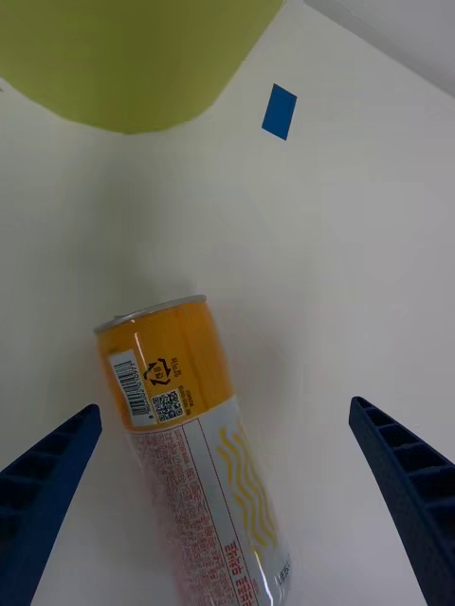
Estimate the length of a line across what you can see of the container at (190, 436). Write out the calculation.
True span ≈ 4.4 cm
Edge pixels: (146, 478), (249, 446)
Apparent span = √((249 − 146)² + (478 − 446)²) = 108 px
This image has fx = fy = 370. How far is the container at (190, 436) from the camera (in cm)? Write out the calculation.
Depth = focal length × true span / apparent span = 370 × 4.4 / 108 = 15.1 cm
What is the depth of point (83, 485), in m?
0.172
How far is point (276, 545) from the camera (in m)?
0.152
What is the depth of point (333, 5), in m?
0.281
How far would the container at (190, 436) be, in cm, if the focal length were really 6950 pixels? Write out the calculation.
Depth = focal length × true span / apparent span = 6950 × 4.4 / 108 = 283.1 cm
